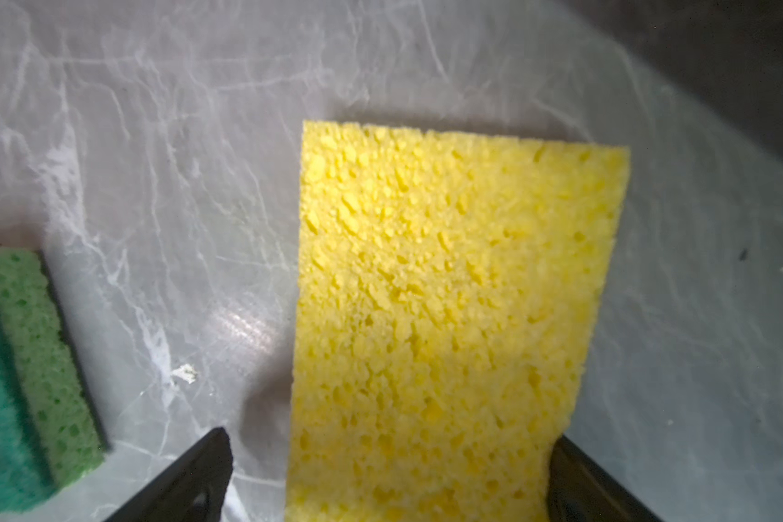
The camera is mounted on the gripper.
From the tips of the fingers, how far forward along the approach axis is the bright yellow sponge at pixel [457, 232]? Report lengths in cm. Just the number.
1.0
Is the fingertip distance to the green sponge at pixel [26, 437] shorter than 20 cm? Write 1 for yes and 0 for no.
1
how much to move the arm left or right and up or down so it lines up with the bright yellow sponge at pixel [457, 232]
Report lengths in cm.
1.8 right and 6.1 up
